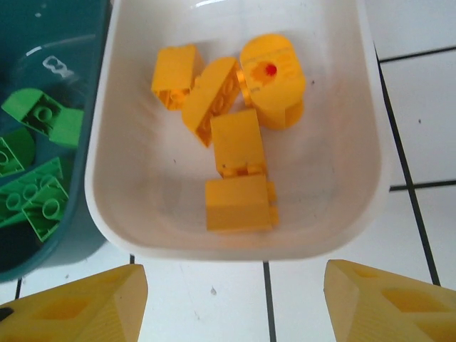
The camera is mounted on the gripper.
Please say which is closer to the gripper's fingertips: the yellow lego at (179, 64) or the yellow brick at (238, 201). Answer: The yellow brick
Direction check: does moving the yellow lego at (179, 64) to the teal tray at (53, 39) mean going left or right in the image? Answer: Left
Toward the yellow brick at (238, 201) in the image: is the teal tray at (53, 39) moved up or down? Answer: Down
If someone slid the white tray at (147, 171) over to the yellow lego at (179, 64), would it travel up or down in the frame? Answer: Up
